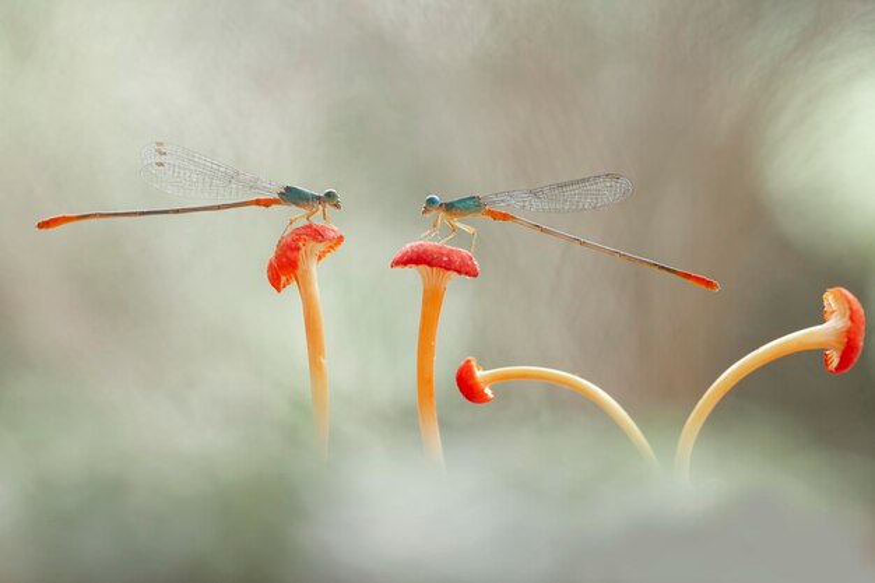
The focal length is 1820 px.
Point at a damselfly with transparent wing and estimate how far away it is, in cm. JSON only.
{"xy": [213, 186], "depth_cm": 21.9}
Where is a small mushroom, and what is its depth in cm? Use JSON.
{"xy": [304, 273], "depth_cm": 18.2}
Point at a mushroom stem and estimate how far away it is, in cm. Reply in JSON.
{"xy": [428, 360], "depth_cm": 17.9}
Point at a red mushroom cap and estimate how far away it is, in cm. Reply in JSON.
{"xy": [851, 329], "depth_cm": 17.9}
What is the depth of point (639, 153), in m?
0.265
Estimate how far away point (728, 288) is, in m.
0.264
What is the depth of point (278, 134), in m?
0.248
